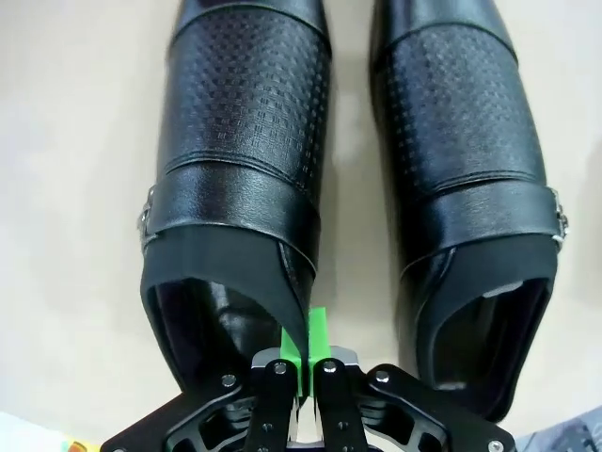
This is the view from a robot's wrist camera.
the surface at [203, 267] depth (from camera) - 10 centimeters
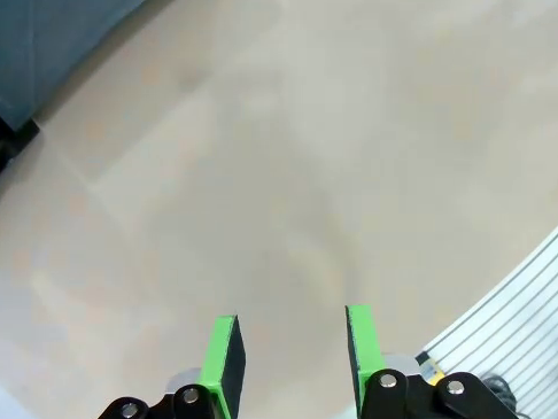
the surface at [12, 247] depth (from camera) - 34 centimeters
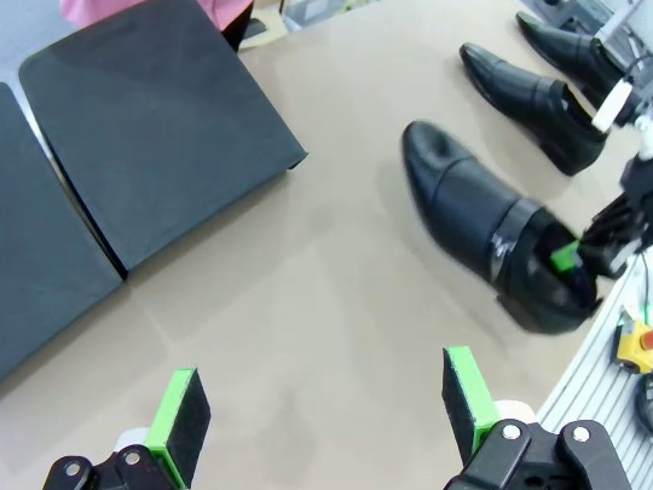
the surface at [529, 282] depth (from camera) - 39 centimeters
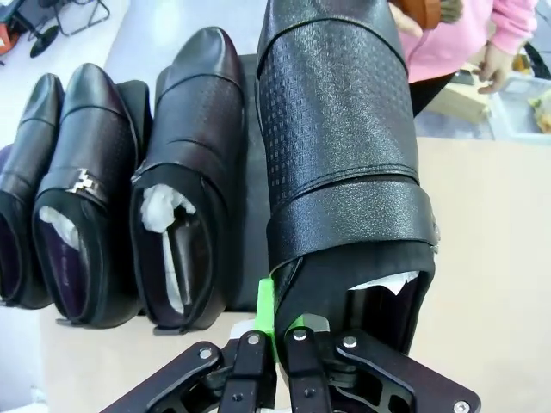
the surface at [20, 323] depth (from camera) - 136 centimeters
